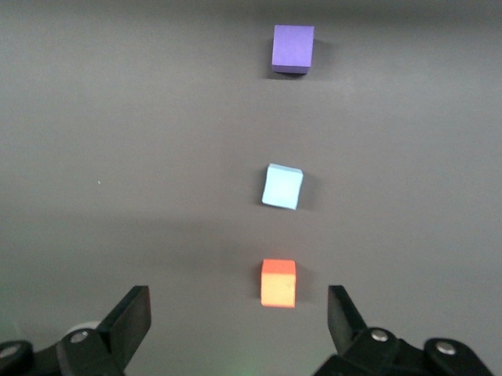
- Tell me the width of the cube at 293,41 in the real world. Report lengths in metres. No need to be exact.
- 0.06 m.
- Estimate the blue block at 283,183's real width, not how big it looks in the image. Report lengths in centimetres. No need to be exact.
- 6 cm.
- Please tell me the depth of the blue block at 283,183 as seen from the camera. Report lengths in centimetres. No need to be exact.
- 54 cm.
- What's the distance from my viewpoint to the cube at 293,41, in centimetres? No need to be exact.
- 47 cm.
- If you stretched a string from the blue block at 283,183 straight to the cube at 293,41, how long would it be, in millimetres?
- 231 mm.
